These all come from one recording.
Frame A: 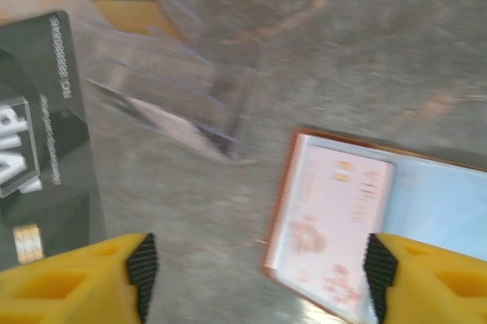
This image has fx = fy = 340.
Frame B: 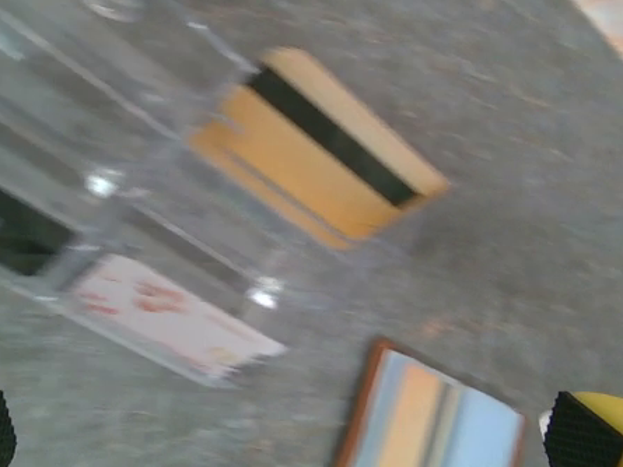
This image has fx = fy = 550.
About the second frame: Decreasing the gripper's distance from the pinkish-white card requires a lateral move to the left.
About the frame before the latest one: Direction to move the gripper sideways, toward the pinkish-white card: right.
